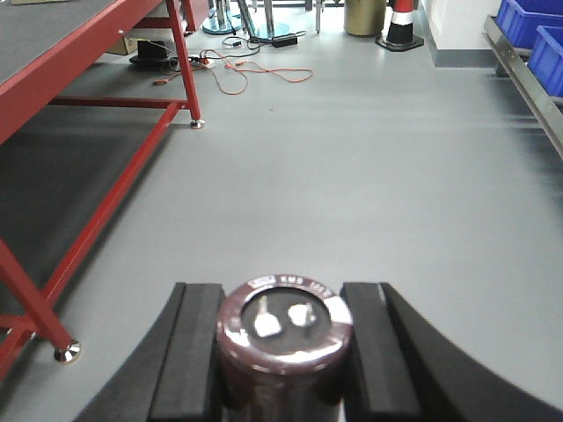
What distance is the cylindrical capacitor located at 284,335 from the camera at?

Approximately 9 centimeters.

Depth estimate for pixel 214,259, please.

Approximately 157 centimeters.

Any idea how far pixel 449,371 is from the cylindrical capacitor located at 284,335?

Approximately 3 centimeters.

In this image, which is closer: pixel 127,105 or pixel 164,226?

Pixel 164,226.

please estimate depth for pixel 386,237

Approximately 162 centimeters.

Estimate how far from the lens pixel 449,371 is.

Approximately 8 centimeters.

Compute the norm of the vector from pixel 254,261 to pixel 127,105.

Approximately 117 centimeters.

